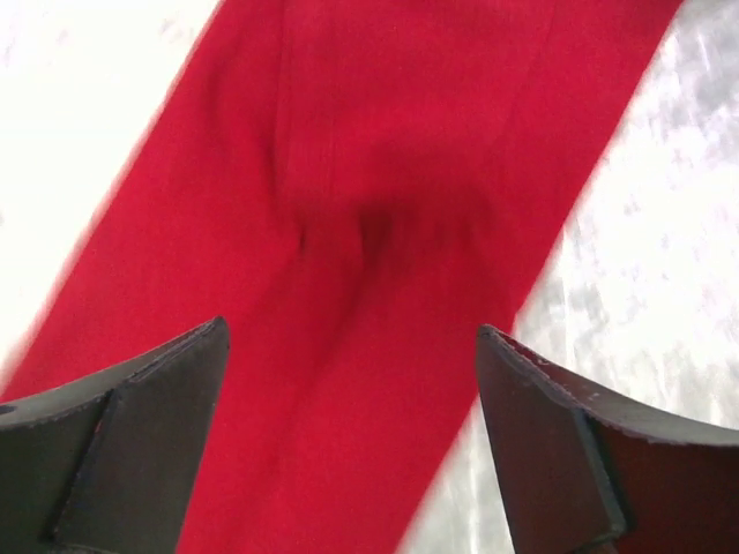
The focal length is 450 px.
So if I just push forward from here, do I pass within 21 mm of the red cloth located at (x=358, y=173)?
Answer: Nope
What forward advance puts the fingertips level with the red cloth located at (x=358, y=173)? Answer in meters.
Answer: 0.144 m
